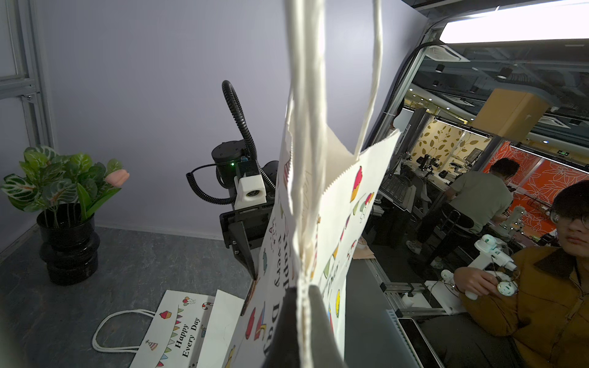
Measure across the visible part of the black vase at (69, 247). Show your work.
Physical size ≈ 19.8 cm
Opposite edges: (65, 204), (73, 284)
Size in pixels = √((73 − 65)² + (284 − 204)²) = 80 px
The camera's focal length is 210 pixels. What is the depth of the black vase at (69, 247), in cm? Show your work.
Distance = focal length × physical size / size in pixels = 210 × 19.8 / 80 = 52.0 cm
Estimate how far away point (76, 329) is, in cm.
46.7
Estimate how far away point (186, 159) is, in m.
0.687
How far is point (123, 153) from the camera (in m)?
0.636
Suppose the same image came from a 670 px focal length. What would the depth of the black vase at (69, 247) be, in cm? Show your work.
Distance = focal length × physical size / size in pixels = 670 × 19.8 / 80 = 165.8 cm
